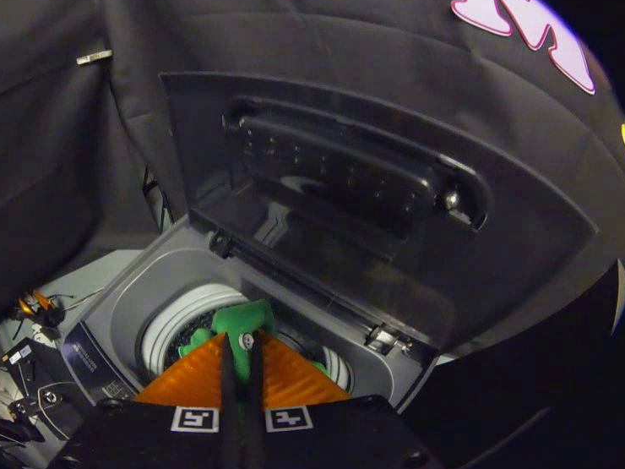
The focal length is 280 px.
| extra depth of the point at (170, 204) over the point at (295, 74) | 439mm. |
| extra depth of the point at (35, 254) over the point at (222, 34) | 201mm. |
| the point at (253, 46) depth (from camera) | 450mm. |
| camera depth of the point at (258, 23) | 399mm. |
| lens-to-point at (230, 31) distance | 425mm. |
